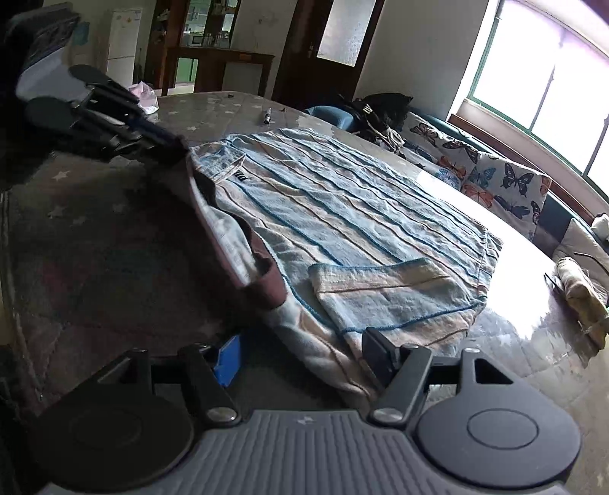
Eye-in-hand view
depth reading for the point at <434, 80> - 1612 millimetres
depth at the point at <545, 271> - 387 millimetres
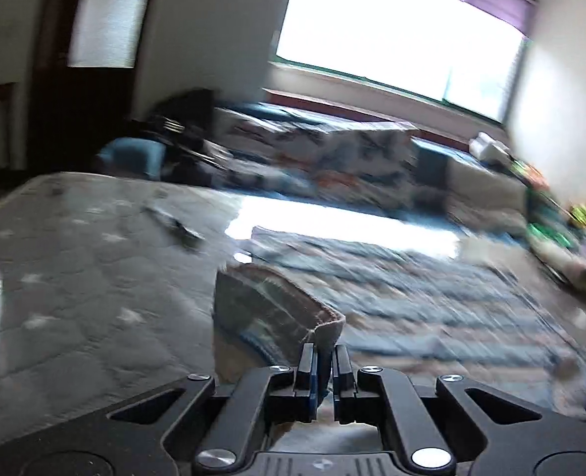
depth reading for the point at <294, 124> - 1955 millimetres
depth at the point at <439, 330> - 360 millimetres
